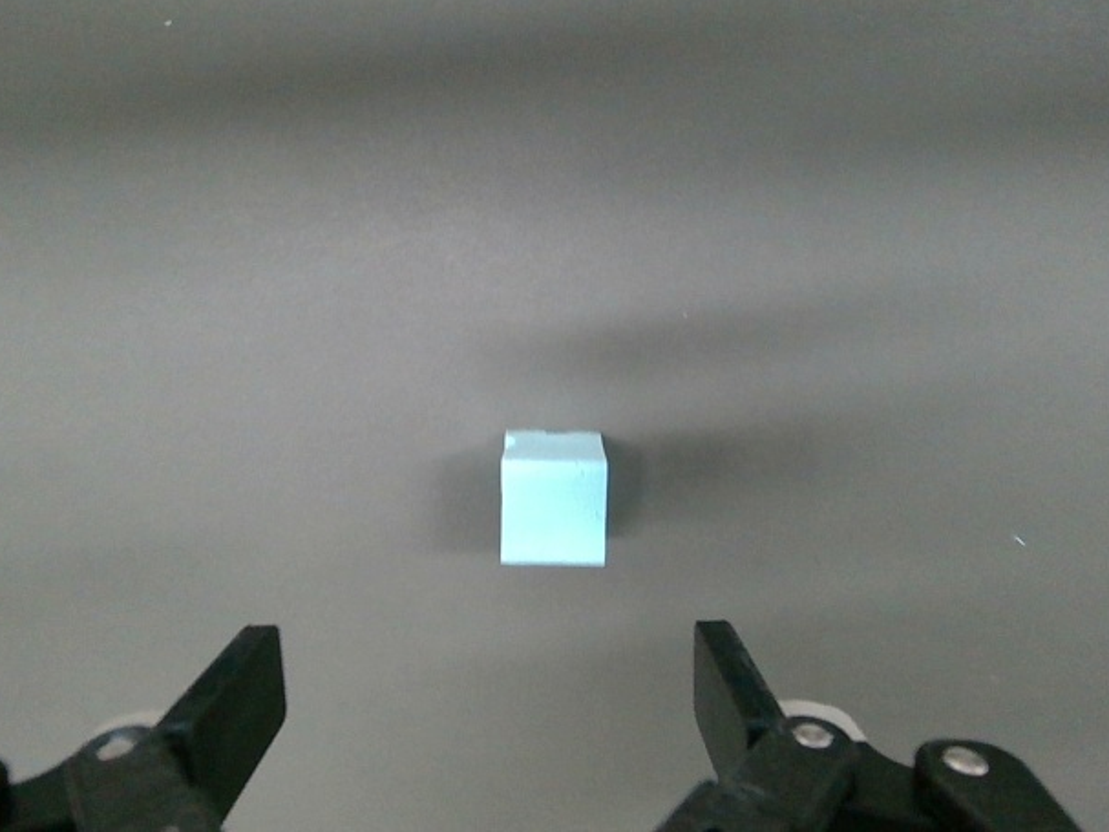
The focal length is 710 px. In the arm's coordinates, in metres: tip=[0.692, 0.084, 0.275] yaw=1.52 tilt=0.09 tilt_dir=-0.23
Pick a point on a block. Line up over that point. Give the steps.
Block: pixel (552, 470)
Going straight down, the gripper lands at: (526, 423)
Offset right in the picture ≈ 0.016 m
Offset up in the picture ≈ -0.013 m
Picture right, in the arm's axes = (cos(yaw), sin(yaw)) = (cos(1.52), sin(1.52)) = (0.051, 0.999)
Picture up, in the arm's axes = (-sin(yaw), cos(yaw)) = (-0.999, 0.051)
Move = offset right * picture right + offset up * picture up = 0.016 * (0.051, 0.999) + (-0.013) * (-0.999, 0.051) = (0.014, 0.015) m
New position = tip + move = (0.692, 0.084) + (0.014, 0.015) = (0.706, 0.099) m
Distance to move = sqrt(0.014^2 + 0.015^2) = 0.021 m
Already lined up (within 0.02 m)? 0.021 >= 0.02, so no
